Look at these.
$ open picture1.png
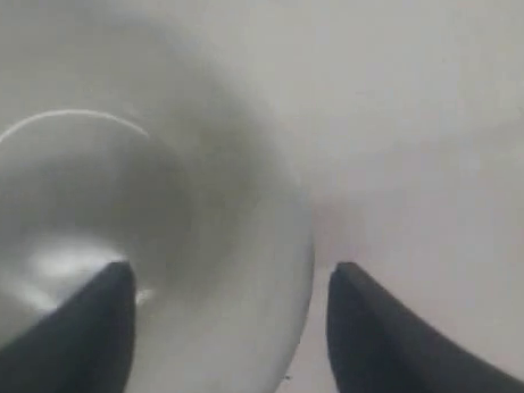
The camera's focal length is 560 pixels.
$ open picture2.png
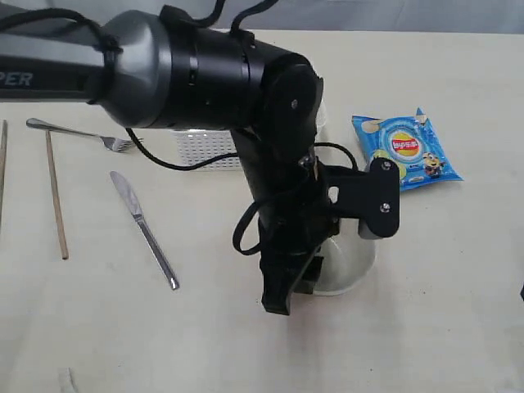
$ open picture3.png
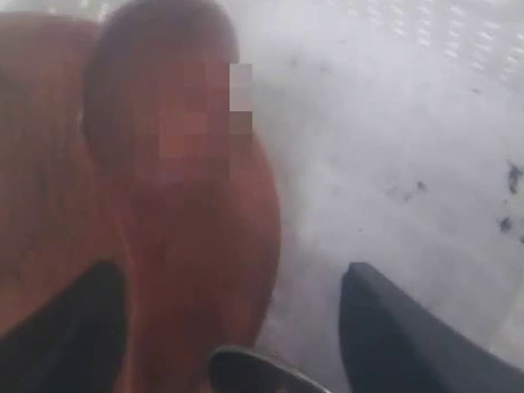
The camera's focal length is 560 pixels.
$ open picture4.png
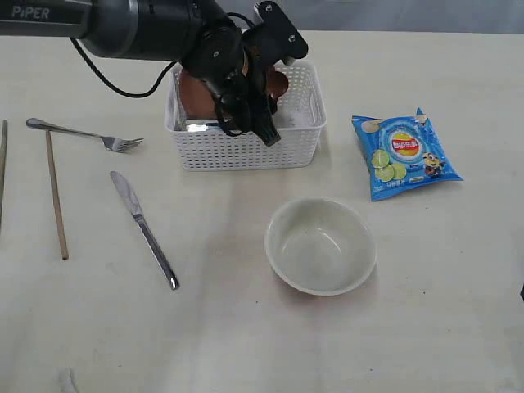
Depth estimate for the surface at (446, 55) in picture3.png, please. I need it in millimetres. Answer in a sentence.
The depth of the surface at (446, 55) in picture3.png is 174mm.

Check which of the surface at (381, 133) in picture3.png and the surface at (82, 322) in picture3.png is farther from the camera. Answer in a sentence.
Looking at the surface at (381, 133) in picture3.png and the surface at (82, 322) in picture3.png, the one further back is the surface at (381, 133) in picture3.png.

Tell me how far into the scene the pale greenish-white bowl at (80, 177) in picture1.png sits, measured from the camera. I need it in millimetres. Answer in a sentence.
The pale greenish-white bowl at (80, 177) in picture1.png is at a depth of 178mm.

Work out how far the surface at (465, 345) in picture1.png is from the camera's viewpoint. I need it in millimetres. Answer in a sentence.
The distance between the camera and the surface at (465, 345) in picture1.png comes out to 199mm.

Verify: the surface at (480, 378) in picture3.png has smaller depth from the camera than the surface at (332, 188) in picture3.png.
yes

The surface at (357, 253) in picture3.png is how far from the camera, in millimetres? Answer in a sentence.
From where the picture was taken, the surface at (357, 253) in picture3.png is about 183mm away.

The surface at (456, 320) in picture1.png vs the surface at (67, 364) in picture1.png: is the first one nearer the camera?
no

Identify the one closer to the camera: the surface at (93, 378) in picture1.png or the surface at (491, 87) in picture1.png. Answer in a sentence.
Between the surface at (93, 378) in picture1.png and the surface at (491, 87) in picture1.png, the lens is nearest to the surface at (93, 378) in picture1.png.

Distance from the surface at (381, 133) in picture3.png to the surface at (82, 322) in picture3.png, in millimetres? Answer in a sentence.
The actual distance between the surface at (82, 322) in picture3.png and the surface at (381, 133) in picture3.png is close to 122mm.

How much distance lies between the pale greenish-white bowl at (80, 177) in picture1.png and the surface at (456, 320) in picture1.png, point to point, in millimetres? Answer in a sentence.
The distance from the pale greenish-white bowl at (80, 177) in picture1.png to the surface at (456, 320) in picture1.png is 135mm.

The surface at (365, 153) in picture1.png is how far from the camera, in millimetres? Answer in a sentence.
From the look of it, the surface at (365, 153) in picture1.png is 186mm from the camera.

